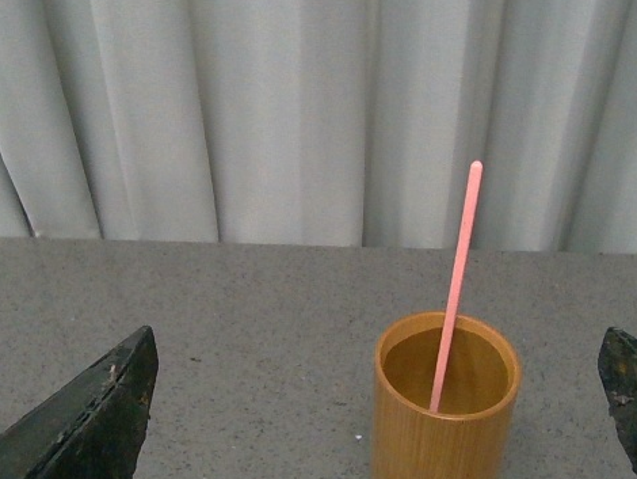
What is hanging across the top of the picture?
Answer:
It is a pale grey curtain.
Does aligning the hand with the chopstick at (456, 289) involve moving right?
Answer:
Yes.
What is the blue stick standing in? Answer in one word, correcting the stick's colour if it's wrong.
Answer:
Pink
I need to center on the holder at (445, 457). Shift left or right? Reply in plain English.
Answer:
Aligning the TCP with the holder at (445, 457) requires a shift to the right.
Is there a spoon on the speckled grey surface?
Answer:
No, there is no spoon in view on the surface.
